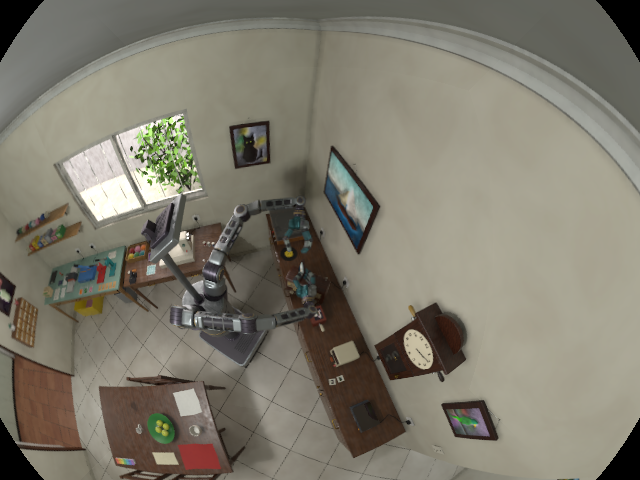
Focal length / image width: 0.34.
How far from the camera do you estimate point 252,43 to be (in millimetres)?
1127

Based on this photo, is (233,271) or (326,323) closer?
(326,323)

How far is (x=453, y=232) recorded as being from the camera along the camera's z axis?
74.8cm

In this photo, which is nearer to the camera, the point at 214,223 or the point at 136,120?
the point at 136,120

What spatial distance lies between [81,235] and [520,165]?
3.700 meters

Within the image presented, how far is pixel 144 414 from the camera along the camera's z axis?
103.5cm

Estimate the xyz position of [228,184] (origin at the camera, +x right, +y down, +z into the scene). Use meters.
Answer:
(-0.944, -0.573, 2.095)

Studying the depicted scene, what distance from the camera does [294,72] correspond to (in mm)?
1439

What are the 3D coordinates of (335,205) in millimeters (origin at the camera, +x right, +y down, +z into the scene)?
(124, -276, 1748)

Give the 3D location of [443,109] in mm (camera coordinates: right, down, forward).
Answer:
(455, -480, 624)

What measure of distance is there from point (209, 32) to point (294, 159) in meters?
1.491

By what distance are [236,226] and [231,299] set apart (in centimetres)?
155.1

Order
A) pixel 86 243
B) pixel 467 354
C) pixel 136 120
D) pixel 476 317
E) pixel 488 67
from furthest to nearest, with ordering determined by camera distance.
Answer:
pixel 86 243
pixel 136 120
pixel 467 354
pixel 476 317
pixel 488 67

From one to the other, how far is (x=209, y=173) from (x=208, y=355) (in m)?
2.052

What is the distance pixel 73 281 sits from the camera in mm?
1507

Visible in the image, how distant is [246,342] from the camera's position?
82.02 inches

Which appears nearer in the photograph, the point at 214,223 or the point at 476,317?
the point at 476,317

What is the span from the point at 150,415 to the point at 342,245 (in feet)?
7.679

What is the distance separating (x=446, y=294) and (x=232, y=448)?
2.614m

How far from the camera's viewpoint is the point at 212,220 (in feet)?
7.792

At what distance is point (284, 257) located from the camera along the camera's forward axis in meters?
2.187

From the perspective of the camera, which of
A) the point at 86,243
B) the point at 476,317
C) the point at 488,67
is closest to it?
the point at 488,67

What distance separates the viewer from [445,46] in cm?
47.0
